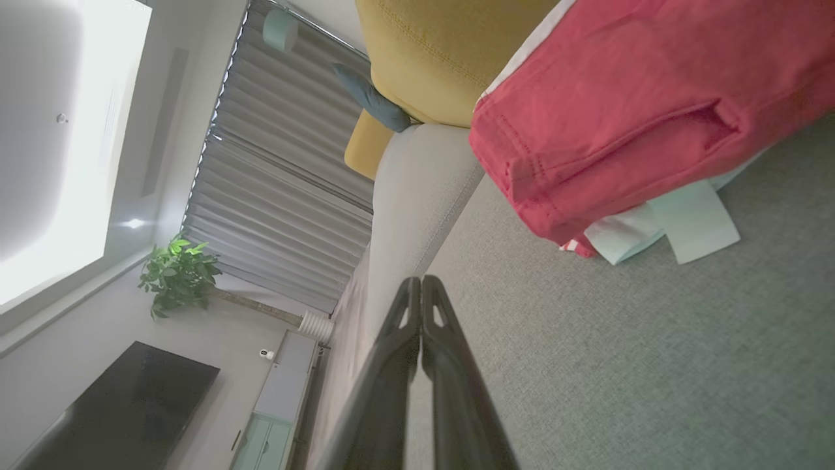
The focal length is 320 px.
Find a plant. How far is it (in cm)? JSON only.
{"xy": [181, 269], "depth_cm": 311.0}
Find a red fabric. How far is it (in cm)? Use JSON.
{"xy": [662, 87], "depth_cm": 12.5}
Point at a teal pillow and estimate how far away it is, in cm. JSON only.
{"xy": [381, 108], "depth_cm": 173.7}
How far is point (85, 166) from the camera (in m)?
2.450
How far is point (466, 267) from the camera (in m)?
0.335
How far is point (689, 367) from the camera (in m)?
0.131
